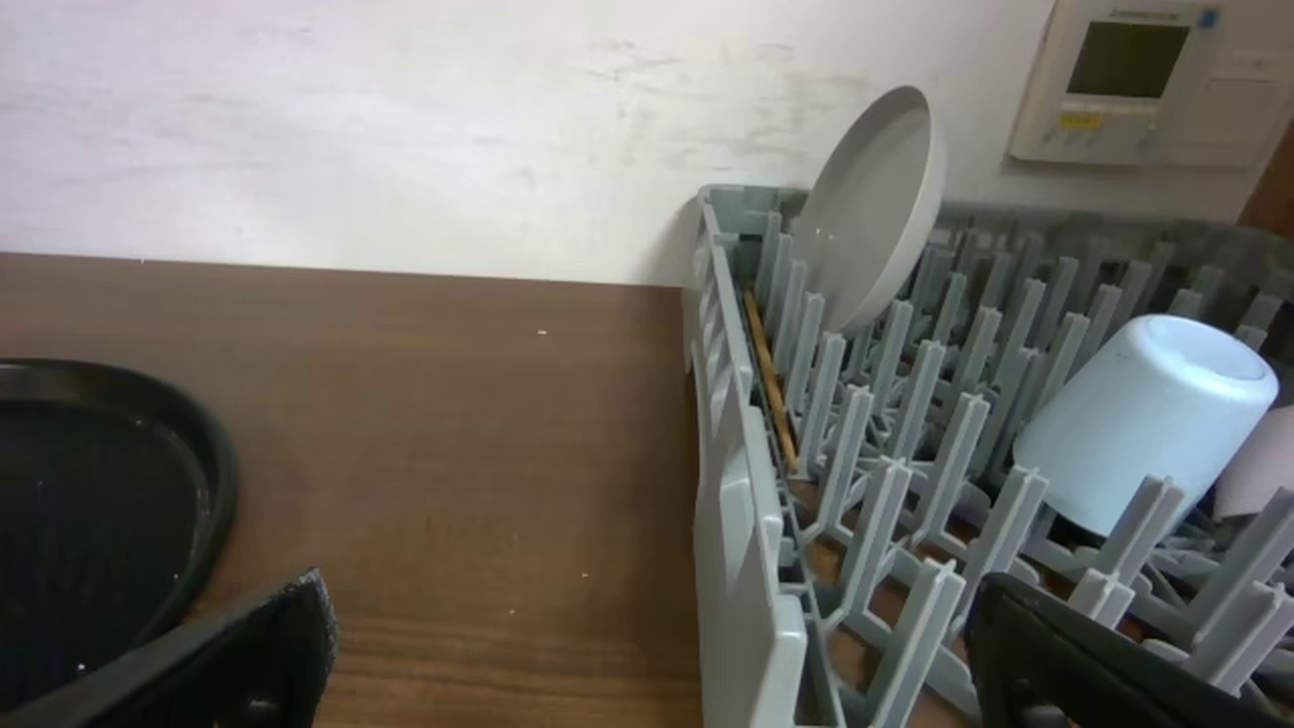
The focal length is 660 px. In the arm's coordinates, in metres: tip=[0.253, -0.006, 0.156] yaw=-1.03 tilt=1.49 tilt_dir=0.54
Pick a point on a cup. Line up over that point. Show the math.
Cup: at (1157, 411)
Spot straight below the gripper: below the image
Error right in the image ~ 0.212 m
Error up in the image ~ 0.157 m
Image right, in the arm's axes = (cos(yaw), sin(yaw)) = (cos(-1.03), sin(-1.03)) = (0.515, -0.857)
Image up, in the arm's axes = (-sin(yaw), cos(yaw)) = (0.857, 0.515)
Move = error right * image right + error up * image up = 0.212 * (0.515, -0.857) + 0.157 * (0.857, 0.515) = (0.244, -0.101) m
New position = tip + move = (0.253, -0.006) + (0.244, -0.101) = (0.497, -0.107) m
Length of the move = sqrt(0.244**2 + (-0.101)**2) = 0.264 m
Lined up before moving (within 0.02 m)? 0.264 >= 0.02, so no
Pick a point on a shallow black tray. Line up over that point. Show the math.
Shallow black tray: at (118, 478)
Spot straight below the gripper: below the image
Error right in the image ~ -0.274 m
Error up in the image ~ 0.204 m
Image right, in the arm's axes = (cos(yaw), sin(yaw)) = (cos(-1.03), sin(-1.03)) = (0.515, -0.857)
Image up, in the arm's axes = (-sin(yaw), cos(yaw)) = (0.857, 0.515)
Move = error right * image right + error up * image up = -0.274 * (0.515, -0.857) + 0.204 * (0.857, 0.515) = (0.034, 0.340) m
New position = tip + move = (0.253, -0.006) + (0.034, 0.340) = (0.287, 0.334) m
Length of the move = sqrt(0.034**2 + 0.340**2) = 0.342 m
Lined up before moving (within 0.02 m)? 0.342 >= 0.02, so no
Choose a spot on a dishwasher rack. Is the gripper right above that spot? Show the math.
Dishwasher rack: at (882, 484)
Spot straight below the gripper: below the image
Error right in the image ~ 0.096 m
Error up in the image ~ 0.131 m
Image right, in the arm's axes = (cos(yaw), sin(yaw)) = (cos(-1.03), sin(-1.03)) = (0.515, -0.857)
Image up, in the arm's axes = (-sin(yaw), cos(yaw)) = (0.857, 0.515)
Move = error right * image right + error up * image up = 0.096 * (0.515, -0.857) + 0.131 * (0.857, 0.515) = (0.162, -0.015) m
New position = tip + move = (0.253, -0.006) + (0.162, -0.015) = (0.415, -0.021) m
Length of the move = sqrt(0.162**2 + (-0.015)**2) = 0.163 m
Lined up (within 0.02 m)? 0.163 >= 0.02, so no
